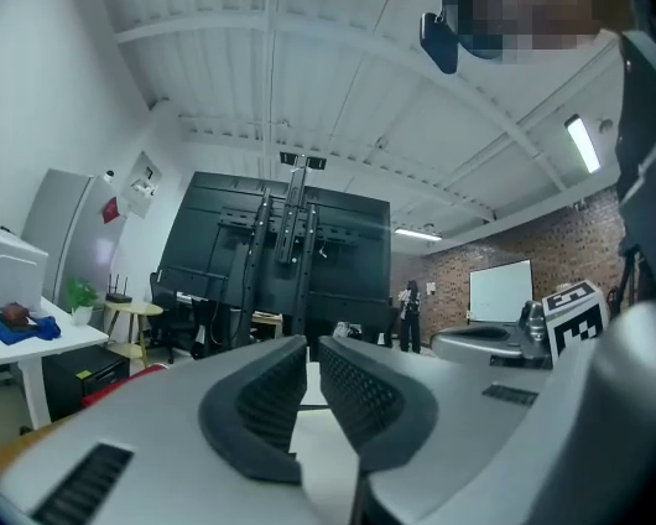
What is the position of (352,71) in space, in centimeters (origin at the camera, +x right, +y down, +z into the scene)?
(26.3, -174.0, 120.6)

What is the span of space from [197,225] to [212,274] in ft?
0.949

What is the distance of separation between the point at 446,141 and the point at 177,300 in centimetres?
440.6

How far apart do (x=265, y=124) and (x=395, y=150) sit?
1.735 meters

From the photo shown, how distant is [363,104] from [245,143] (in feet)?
5.326

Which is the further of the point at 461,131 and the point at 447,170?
the point at 447,170

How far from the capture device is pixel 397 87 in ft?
4.293

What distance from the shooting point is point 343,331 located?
10.999 ft

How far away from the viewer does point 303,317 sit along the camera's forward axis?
2.395 feet

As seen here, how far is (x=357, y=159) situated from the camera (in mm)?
2464

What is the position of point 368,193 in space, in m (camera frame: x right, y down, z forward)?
(0.775, -1.286, 3.351)

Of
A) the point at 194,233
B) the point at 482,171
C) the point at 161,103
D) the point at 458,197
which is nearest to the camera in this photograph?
the point at 194,233

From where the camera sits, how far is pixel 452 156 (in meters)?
2.117

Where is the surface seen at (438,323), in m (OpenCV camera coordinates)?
(2.945, 1.672, 4.595)

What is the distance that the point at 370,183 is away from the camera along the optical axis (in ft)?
9.968

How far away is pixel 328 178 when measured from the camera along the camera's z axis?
300.9cm

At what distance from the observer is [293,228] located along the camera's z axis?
827mm

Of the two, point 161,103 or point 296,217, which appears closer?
point 296,217

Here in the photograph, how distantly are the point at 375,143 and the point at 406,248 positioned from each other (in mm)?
3737

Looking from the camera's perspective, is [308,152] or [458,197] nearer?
[308,152]

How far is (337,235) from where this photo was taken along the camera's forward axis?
0.872 m

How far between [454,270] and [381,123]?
4.145 metres

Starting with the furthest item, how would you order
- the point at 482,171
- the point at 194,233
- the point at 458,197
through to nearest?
the point at 458,197 > the point at 482,171 > the point at 194,233
